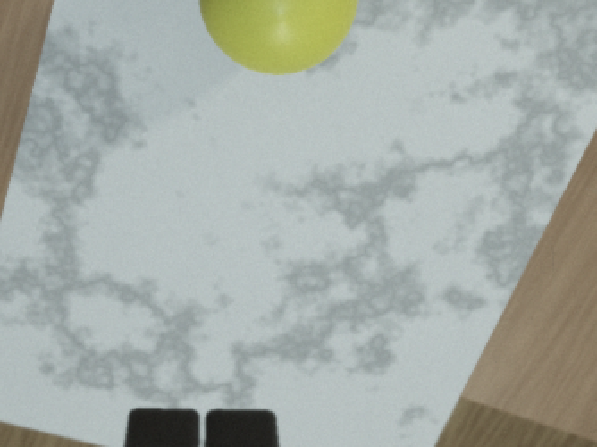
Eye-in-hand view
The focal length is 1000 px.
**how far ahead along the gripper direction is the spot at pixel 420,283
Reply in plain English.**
For the fingertips to be even with the spot at pixel 420,283, the arm must advance 27.2 cm.

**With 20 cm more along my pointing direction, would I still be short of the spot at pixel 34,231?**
yes

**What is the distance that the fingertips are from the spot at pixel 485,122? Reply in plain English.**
Measured from the fingertips, the spot at pixel 485,122 is 29.0 cm away.

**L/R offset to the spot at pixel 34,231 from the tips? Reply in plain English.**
Laterally, the spot at pixel 34,231 lies away from the gripper tips by 7.7 cm left.

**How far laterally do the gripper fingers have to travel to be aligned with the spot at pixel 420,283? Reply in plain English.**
To line the gripper up with the spot at pixel 420,283, it needs to move 9.1 cm right.

